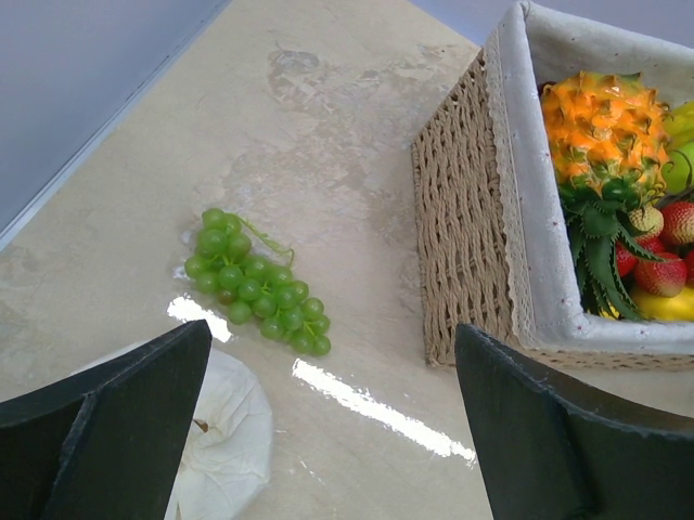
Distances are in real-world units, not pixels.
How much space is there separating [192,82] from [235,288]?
22.6cm

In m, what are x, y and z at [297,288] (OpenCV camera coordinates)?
(-0.047, 0.021, 0.351)

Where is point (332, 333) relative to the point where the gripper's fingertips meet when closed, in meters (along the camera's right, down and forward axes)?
(-0.011, 0.038, 0.229)

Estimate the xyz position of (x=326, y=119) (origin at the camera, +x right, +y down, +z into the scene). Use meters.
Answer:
(-0.029, -0.152, 0.446)

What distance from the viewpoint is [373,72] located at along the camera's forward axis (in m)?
0.49

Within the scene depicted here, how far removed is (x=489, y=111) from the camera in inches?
12.66

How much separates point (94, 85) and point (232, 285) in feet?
0.75

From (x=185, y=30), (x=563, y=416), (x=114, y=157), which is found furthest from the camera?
(x=185, y=30)

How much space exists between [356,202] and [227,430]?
262mm

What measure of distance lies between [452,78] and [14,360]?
521mm

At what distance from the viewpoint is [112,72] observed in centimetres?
38.7

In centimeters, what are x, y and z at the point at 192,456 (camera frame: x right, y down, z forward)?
(-8.4, 10.1, 21.9)

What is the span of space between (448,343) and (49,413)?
32.2 cm

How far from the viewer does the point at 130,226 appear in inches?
14.04

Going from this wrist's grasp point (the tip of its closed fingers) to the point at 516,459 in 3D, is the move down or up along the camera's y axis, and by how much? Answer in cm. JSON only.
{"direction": "down", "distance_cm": 2.0}

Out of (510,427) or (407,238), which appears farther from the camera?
(407,238)

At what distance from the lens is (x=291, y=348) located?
363mm

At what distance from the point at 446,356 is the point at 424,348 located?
38 millimetres

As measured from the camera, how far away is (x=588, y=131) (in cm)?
28.1

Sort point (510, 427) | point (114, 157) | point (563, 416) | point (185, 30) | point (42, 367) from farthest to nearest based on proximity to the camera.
point (185, 30) > point (114, 157) > point (42, 367) > point (510, 427) > point (563, 416)

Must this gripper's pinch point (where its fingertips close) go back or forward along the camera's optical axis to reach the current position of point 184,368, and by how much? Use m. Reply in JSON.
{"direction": "back", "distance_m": 0.022}

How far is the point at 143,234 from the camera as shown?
0.36 metres

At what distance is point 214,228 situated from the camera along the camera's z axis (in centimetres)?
33.2

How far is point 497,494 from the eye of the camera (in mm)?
106

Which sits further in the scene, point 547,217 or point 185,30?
point 185,30

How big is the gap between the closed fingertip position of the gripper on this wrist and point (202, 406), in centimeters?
11.4

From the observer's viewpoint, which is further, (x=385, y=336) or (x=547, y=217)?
(x=385, y=336)
